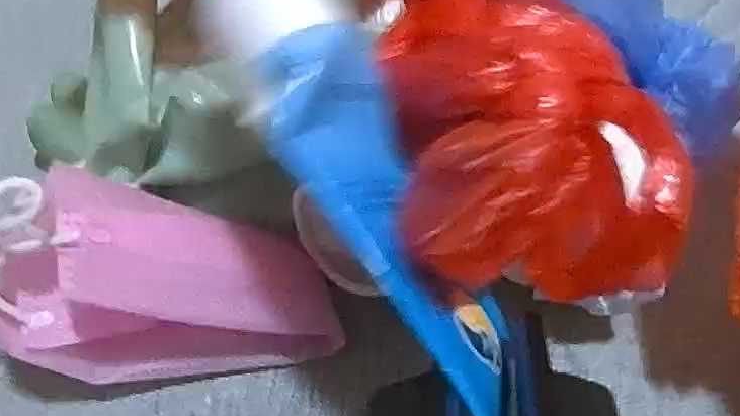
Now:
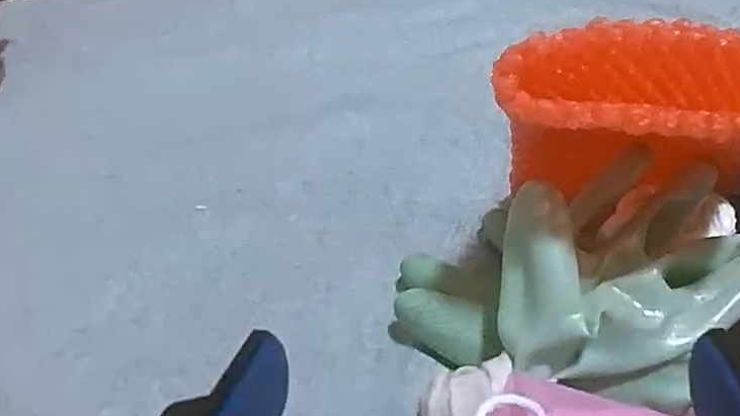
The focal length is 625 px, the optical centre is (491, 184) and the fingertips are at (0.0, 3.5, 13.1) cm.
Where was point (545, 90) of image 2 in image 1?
out of view
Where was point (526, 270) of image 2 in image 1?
[103, 57]
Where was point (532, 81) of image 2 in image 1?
out of view
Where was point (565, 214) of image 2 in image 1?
out of view
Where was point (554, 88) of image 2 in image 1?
out of view
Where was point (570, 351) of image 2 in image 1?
[141, 148]
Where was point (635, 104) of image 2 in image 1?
out of view
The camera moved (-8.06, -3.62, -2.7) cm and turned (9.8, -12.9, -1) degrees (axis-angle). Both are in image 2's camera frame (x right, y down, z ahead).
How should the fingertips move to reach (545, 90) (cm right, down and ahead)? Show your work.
Same point in image 1: out of view, so can't triangulate
Depth ≈ 16.5 cm
Right of the camera = (x - centre x) · depth / focal length = (545 - 491) · 16.5 / 625 = 1.4 cm
Down from the camera = (y - centre y) · depth / focal length = (90 - 184) · 16.5 / 625 = -2.5 cm
Offset = (right, down, depth) - fingertips = (1.4, -2.5, 16.5) - (0.0, 3.5, 13.1) = (1.4, -6.0, 3.4) cm
Between the fingers? no
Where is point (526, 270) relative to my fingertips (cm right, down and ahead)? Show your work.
Same point in image 1: (103, 57)
Lens distortion: too large to triangulate
Depth ≈ 19.4 cm
Right of the camera = (x - centre x) · depth / focal length = (526 - 491) · 19.4 / 625 = 1.1 cm
Down from the camera = (y - centre y) · depth / focal length = (270 - 184) · 19.4 / 625 = 2.7 cm
Offset = (right, down, depth) - fingertips = (1.1, 2.7, 19.4) - (0.0, 3.5, 13.1) = (1.1, -0.8, 6.3) cm
Between the fingers? no
